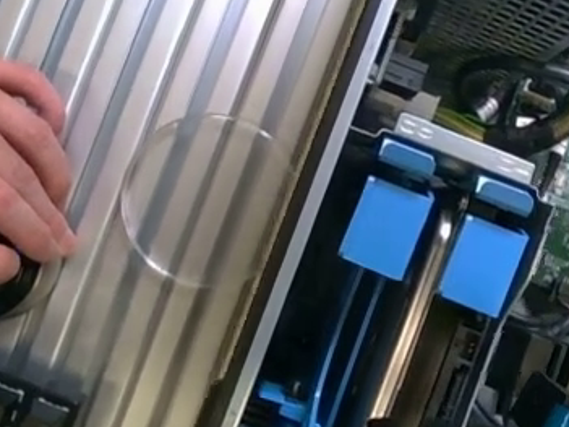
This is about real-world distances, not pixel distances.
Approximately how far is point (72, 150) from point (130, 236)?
0.057 meters

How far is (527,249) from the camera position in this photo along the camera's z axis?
0.624 feet

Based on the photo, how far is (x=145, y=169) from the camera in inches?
14.18

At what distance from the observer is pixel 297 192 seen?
0.180m

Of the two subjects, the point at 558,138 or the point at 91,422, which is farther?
the point at 91,422

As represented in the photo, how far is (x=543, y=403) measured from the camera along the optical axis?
0.496 ft

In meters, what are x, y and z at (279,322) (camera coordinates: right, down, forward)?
(-0.001, 0.040, 0.240)

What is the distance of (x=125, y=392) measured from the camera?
36.1cm

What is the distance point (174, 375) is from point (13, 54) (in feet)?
0.643

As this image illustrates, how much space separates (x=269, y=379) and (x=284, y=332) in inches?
0.72

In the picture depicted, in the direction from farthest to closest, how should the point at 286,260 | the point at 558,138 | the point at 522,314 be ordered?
the point at 522,314, the point at 558,138, the point at 286,260

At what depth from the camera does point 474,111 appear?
315 millimetres

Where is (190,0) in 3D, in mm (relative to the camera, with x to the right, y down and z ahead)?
(-51, -118, 358)

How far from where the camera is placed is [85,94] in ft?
1.187

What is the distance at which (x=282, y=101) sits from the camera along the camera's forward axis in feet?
1.169

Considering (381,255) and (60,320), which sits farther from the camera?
(60,320)

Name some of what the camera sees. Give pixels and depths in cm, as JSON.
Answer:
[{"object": "blue-framed disk", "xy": [386, 232], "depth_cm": 19.0}]

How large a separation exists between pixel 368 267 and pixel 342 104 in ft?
0.162
